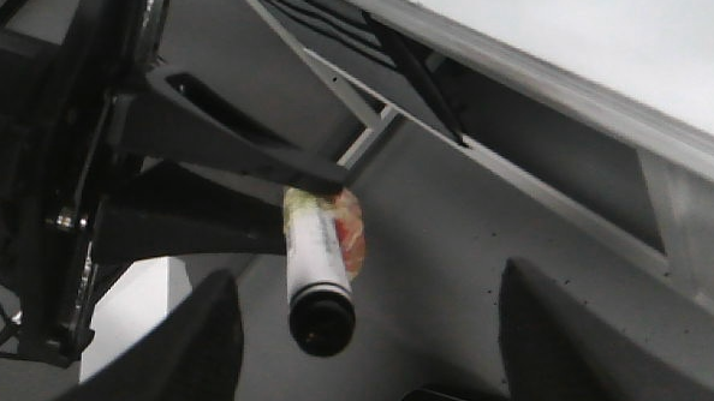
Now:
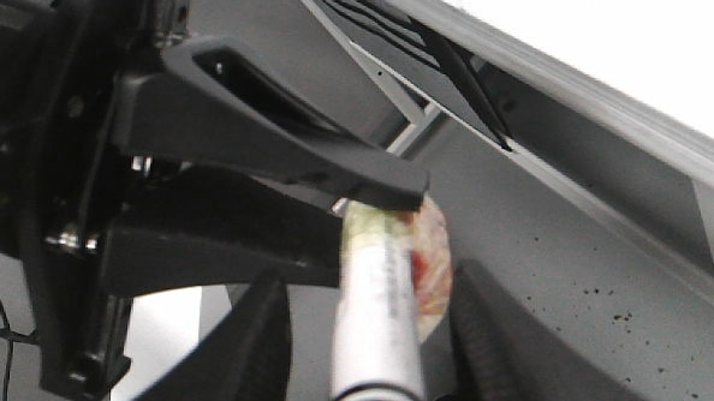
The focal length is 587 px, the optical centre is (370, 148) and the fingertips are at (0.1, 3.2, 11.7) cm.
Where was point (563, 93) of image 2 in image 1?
[518, 77]
